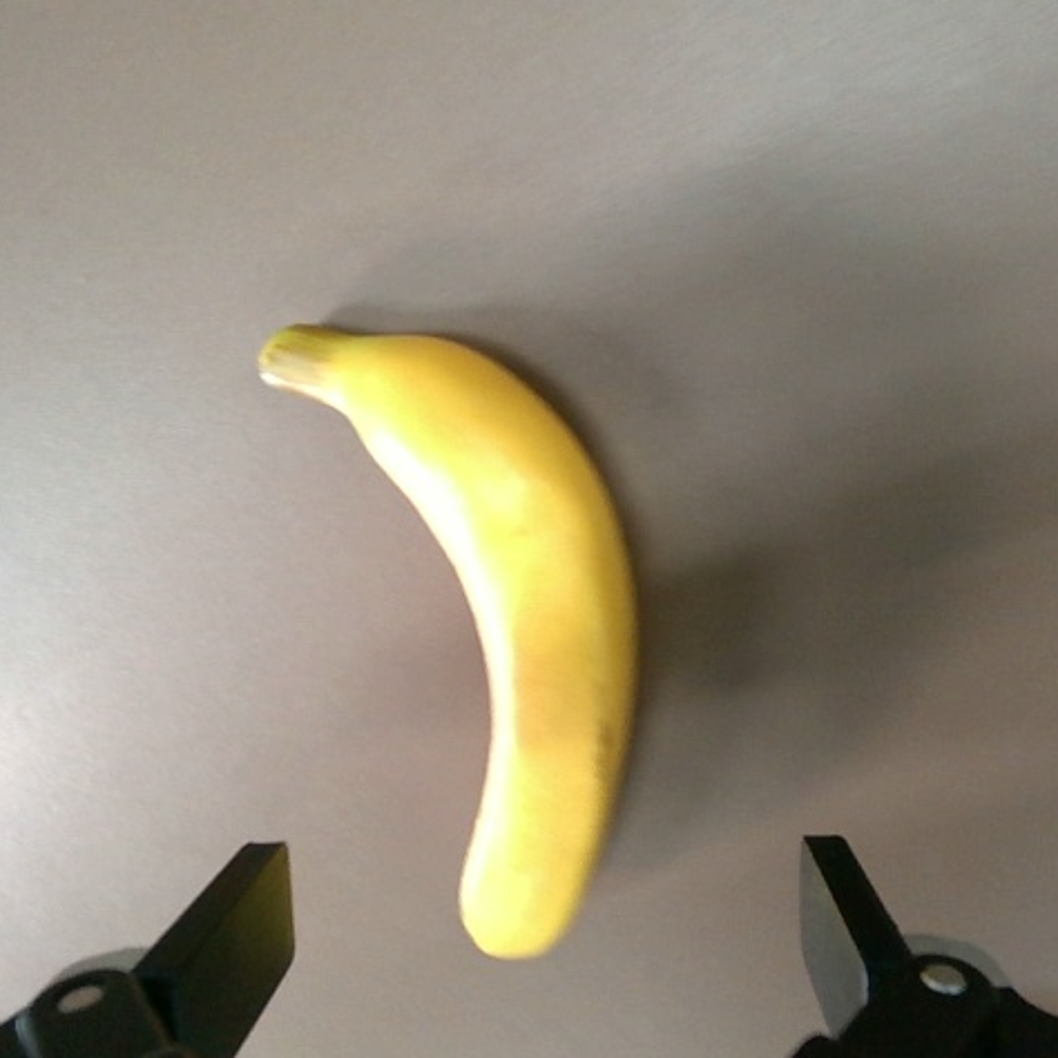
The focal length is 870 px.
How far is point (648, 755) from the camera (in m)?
0.250
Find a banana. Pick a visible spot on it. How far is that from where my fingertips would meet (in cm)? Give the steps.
Where the fingertips would meet: pixel (550, 859), depth ≈ 16.4 cm
Banana: pixel (492, 467), depth ≈ 19.9 cm
Forward = object depth - fingertip depth = 19.9 - 16.4 = 3.5 cm
Right of the fingertips ≈ -1.6 cm
Down from the fingertips ≈ -7.7 cm
Total distance = √(forward² + right² + down²) = √(3.5² + (-1.6)² + (-7.7)²) = 8.6 cm
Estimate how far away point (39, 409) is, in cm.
25.2
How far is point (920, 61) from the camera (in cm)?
17.0
